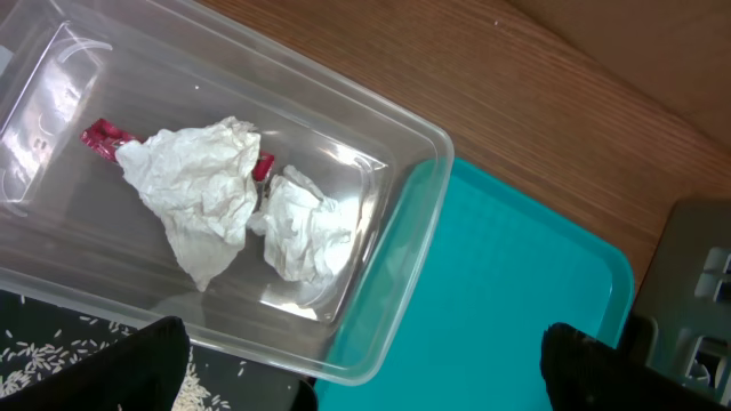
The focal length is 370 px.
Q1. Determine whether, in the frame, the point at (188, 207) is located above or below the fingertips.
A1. Above.

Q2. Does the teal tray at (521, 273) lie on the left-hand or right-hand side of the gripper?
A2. Right.

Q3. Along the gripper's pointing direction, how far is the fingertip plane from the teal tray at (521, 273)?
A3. 26cm.

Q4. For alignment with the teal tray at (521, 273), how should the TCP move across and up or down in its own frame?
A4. Right 17cm, then down 17cm.

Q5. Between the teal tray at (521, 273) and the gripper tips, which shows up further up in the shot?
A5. The teal tray at (521, 273).

